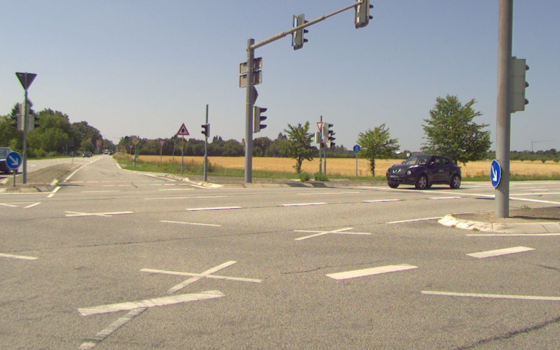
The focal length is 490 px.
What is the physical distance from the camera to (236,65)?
23.7 m

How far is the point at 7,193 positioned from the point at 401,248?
11901 mm

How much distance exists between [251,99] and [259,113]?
2.49 feet

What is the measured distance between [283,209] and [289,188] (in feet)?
22.3

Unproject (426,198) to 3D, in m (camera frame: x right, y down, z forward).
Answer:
(4.50, 0.68, 15.50)

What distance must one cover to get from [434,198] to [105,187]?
11051 millimetres

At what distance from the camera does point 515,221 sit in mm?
10245

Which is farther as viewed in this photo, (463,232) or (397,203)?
(397,203)

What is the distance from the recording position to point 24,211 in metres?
10.3

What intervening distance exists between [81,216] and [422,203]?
29.3 feet

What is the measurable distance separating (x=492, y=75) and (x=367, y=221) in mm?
4205

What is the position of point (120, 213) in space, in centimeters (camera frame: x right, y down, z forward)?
(-340, 79, 1025)

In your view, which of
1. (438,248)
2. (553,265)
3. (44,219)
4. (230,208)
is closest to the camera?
(553,265)

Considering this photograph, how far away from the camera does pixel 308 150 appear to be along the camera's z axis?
169 ft

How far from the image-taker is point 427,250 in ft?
24.9

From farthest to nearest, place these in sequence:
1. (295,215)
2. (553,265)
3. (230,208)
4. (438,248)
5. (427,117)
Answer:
(427,117)
(230,208)
(295,215)
(438,248)
(553,265)

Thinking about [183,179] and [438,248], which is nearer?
[438,248]

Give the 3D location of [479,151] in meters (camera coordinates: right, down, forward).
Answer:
(18.42, -2.19, 46.85)

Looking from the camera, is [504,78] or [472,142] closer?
[504,78]

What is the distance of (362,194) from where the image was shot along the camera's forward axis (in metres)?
16.1

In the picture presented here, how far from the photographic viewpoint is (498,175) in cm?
1106

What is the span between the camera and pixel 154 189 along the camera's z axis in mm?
16589

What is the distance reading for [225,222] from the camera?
379 inches
